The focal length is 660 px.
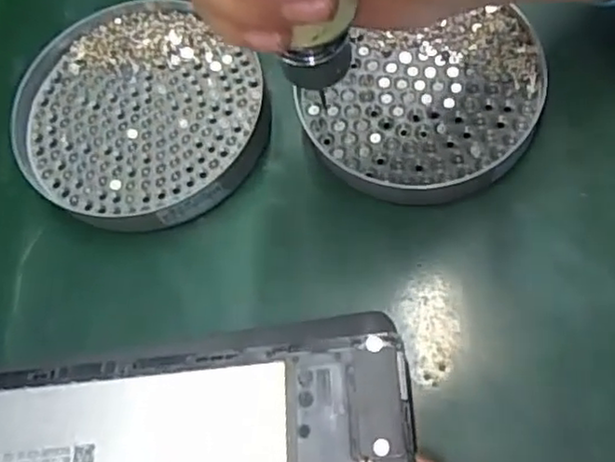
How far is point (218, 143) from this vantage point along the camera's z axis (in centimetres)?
31.4

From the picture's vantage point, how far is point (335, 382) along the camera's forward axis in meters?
0.251

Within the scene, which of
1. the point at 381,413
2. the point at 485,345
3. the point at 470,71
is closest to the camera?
the point at 381,413

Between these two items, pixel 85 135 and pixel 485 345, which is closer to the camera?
pixel 485 345

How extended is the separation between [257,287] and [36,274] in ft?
0.328

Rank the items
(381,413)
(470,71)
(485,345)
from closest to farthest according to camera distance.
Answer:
(381,413)
(485,345)
(470,71)

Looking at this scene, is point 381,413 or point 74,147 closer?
point 381,413

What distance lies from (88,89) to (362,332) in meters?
0.182

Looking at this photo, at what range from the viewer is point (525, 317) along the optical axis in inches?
10.74

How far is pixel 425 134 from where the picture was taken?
11.68 inches

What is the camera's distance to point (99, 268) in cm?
31.3

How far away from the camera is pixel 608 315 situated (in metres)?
0.266

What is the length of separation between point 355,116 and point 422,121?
0.103 ft

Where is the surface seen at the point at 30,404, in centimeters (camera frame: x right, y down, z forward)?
(-10.1, 6.3, 27.2)

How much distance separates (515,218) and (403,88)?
80mm

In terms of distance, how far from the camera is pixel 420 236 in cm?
29.0

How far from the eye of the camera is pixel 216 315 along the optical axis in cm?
29.5

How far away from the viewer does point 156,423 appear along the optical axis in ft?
0.862

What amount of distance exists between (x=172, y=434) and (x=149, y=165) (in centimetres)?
11.9

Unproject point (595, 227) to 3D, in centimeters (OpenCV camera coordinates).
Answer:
(12.6, -0.1, 27.8)

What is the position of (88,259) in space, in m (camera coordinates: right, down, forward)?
(-0.096, 0.012, 0.315)

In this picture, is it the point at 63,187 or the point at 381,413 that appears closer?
the point at 381,413

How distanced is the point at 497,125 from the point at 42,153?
210 millimetres
